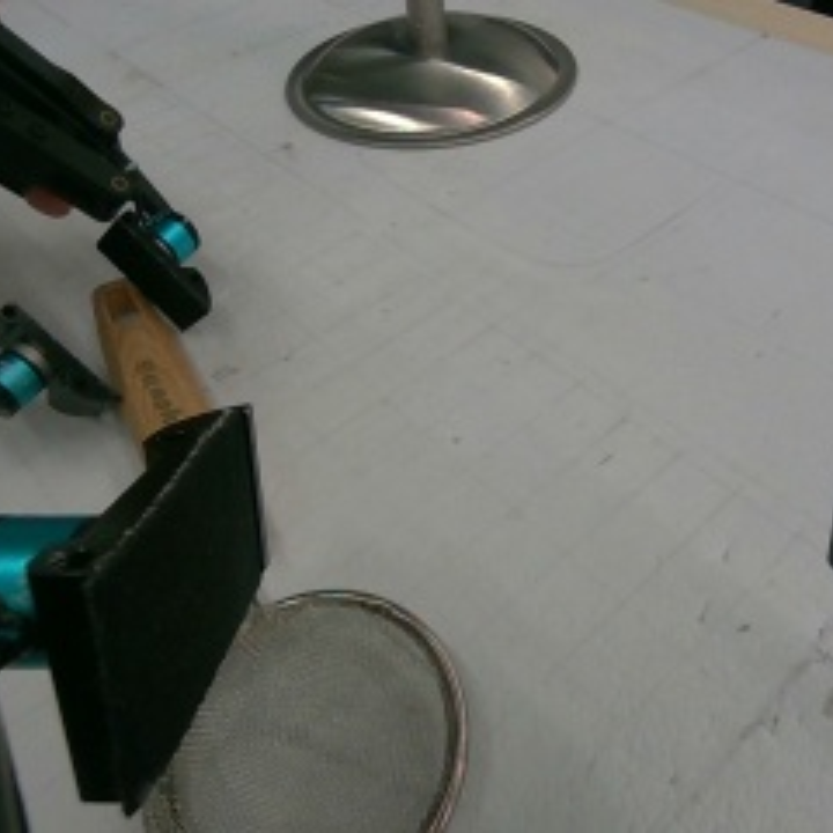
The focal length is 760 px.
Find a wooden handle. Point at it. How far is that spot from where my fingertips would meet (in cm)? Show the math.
Where the fingertips would meet: pixel (527, 459), depth ≈ 11.2 cm
Wooden handle: pixel (154, 376), depth ≈ 22.1 cm
Forward = object depth - fingertip depth = 22.1 - 11.2 = 10.9 cm
Right of the fingertips ≈ -10.1 cm
Down from the fingertips ≈ -1.8 cm
Straight-line distance = √(forward² + right² + down²) = √(10.9² + (-10.1)² + (-1.8)²) = 15.0 cm
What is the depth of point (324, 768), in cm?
16.5
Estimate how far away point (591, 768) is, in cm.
16.2
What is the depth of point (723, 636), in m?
0.181
